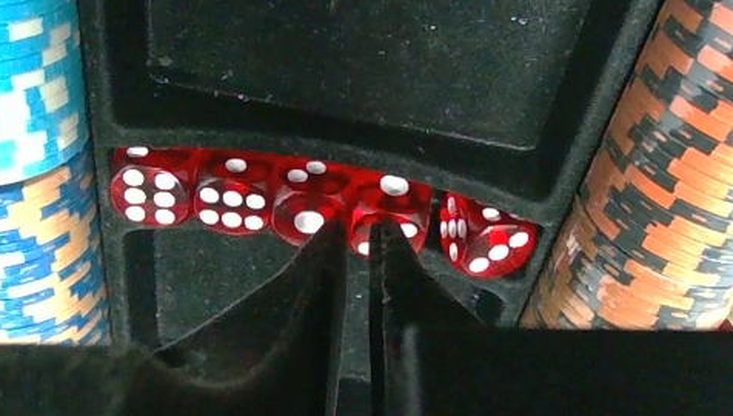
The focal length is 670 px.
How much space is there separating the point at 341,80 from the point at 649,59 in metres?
0.066

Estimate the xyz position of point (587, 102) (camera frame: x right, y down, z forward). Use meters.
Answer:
(0.043, -0.021, 0.129)

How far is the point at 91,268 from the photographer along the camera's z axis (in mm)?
163

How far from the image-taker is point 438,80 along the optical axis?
147mm

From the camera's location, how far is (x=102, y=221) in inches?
6.22

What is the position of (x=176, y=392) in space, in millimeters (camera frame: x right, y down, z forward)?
(-12, 12, 45)

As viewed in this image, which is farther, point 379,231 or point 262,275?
point 262,275

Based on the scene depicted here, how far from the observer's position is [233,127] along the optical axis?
0.485ft

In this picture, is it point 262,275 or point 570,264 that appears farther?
point 262,275

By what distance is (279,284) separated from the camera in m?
0.105

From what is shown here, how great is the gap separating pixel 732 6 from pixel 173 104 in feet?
0.368

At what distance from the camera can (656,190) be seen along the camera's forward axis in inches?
4.67

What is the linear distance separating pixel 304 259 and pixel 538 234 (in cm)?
6.1

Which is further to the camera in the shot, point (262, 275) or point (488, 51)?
point (262, 275)

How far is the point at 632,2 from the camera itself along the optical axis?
0.373ft

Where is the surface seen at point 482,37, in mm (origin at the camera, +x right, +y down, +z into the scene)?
(25, -36, 140)

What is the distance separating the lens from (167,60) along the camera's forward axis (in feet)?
0.492

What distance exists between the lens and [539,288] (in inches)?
6.18

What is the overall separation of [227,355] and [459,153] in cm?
9.1

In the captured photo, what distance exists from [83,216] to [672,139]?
0.122 metres

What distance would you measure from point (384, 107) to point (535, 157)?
37mm

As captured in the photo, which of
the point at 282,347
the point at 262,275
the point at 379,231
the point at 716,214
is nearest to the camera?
the point at 282,347

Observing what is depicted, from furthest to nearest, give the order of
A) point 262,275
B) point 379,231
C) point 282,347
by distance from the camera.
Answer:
point 262,275, point 379,231, point 282,347
